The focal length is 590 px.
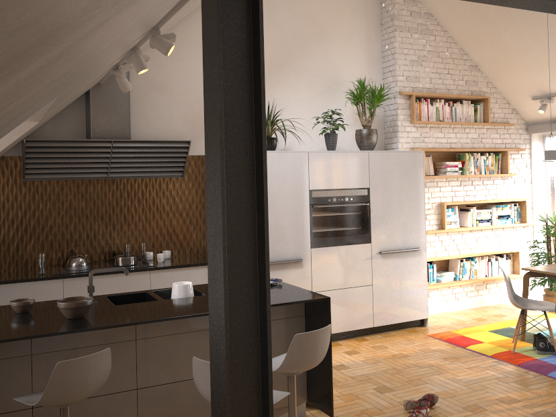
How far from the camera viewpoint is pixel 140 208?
20.1ft

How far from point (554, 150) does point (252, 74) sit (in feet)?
16.9

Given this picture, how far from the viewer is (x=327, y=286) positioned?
6.21 m

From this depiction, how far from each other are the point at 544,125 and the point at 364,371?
4.48m

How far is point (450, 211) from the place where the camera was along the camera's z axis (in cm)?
761

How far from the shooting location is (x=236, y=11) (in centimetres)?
167

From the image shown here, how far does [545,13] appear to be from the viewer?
20.5 feet

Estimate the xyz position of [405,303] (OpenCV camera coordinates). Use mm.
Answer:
(1421, 1048, 6649)

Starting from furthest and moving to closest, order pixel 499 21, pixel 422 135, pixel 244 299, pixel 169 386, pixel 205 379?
pixel 422 135 > pixel 499 21 > pixel 169 386 > pixel 205 379 > pixel 244 299

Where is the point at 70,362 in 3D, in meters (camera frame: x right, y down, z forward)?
(-1.00, 0.74, 2.96)

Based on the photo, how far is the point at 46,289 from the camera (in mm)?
5222

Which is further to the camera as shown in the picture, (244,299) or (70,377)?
(70,377)

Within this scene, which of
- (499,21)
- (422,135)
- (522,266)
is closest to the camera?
(499,21)

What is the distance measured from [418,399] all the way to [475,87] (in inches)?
179

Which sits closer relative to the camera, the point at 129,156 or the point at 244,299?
the point at 244,299

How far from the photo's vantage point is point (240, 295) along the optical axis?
1.71 m

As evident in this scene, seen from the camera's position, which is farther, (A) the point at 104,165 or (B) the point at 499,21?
(B) the point at 499,21

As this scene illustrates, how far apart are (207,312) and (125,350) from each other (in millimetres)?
596

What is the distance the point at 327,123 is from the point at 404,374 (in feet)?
9.10

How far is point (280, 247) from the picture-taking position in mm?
5961

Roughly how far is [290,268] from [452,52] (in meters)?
3.65

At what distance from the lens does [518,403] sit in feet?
14.7

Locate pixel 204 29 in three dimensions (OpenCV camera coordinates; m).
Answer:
(-0.21, -0.51, 1.69)
